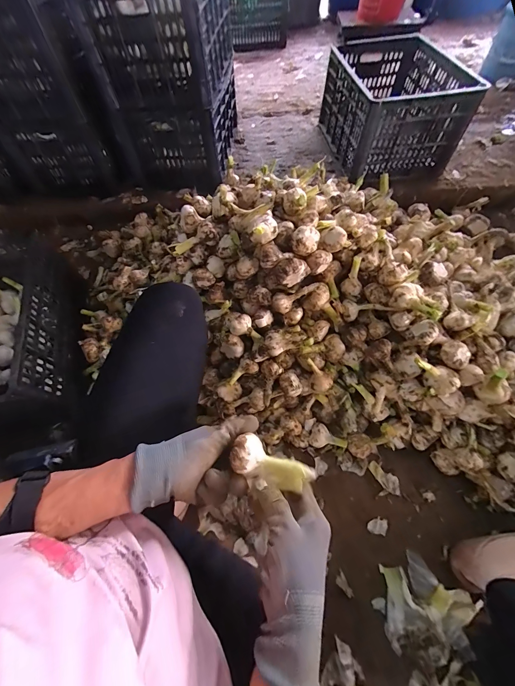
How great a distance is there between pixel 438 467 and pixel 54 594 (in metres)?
0.65

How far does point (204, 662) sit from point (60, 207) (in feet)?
3.84

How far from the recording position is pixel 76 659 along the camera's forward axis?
0.594ft

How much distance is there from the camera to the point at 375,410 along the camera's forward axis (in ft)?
1.89

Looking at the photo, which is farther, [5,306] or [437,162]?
[437,162]

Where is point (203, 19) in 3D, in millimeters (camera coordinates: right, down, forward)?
(-131, -784, 610)

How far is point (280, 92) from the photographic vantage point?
54.49 inches

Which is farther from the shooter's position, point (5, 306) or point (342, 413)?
point (5, 306)

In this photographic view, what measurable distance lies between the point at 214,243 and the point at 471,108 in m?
0.81

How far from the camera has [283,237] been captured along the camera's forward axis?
1.693 ft

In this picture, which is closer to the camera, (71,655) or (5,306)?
(71,655)

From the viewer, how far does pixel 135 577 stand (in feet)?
0.86

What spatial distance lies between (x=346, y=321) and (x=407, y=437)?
0.27 meters

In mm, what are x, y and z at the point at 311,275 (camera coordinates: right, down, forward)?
(107, -141, 568)

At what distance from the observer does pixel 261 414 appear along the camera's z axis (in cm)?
62.2

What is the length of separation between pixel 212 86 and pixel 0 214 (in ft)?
2.84

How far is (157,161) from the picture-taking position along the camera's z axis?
86.3 cm

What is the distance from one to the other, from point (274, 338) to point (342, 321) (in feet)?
0.50

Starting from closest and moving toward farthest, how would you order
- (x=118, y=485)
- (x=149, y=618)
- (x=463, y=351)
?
(x=149, y=618), (x=118, y=485), (x=463, y=351)

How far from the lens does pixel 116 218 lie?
92.1 centimetres

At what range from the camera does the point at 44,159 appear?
796mm

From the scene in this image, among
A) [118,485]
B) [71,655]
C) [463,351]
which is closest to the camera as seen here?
[71,655]

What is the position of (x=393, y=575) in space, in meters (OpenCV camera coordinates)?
(0.230, 0.395, 0.533)
